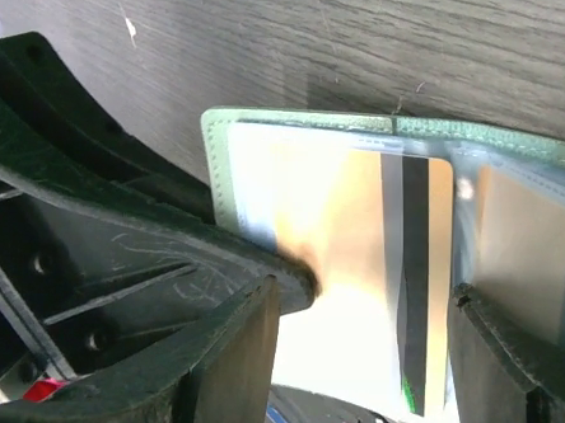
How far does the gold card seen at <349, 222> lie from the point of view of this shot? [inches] In camera coordinates, the gold card seen at <349, 222> has a depth of 6.1 inches.
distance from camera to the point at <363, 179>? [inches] From the lens, the point at <363, 179> is about 5.8 inches away.
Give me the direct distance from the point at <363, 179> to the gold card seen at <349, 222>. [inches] The point at <363, 179> and the gold card seen at <349, 222> sit about 0.6 inches from each other.
